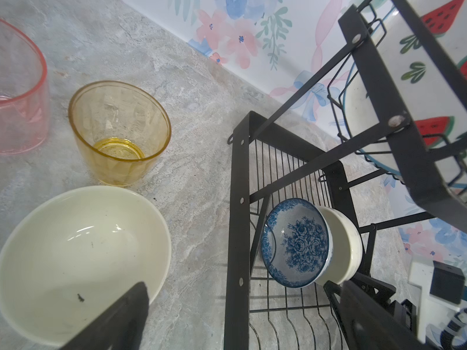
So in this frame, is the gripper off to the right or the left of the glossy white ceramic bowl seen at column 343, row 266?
Left
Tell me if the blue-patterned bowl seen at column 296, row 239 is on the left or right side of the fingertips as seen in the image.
Right
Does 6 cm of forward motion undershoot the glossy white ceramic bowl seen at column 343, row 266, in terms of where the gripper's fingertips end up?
Yes
